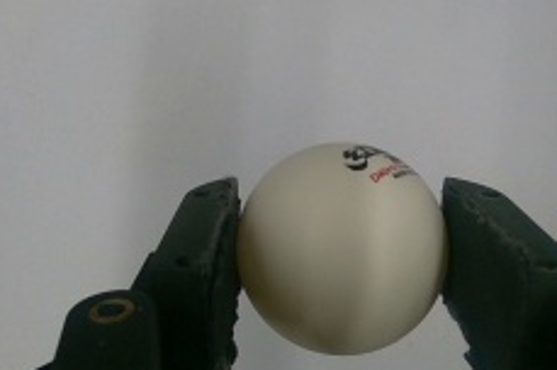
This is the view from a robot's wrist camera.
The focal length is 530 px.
<question>The white ball is how far from the camera (m)? Roughly is fine.</question>
<answer>0.08 m</answer>
<question>What would you say the width of the white ball is (m)? Roughly is fine.</question>
<answer>0.03 m</answer>
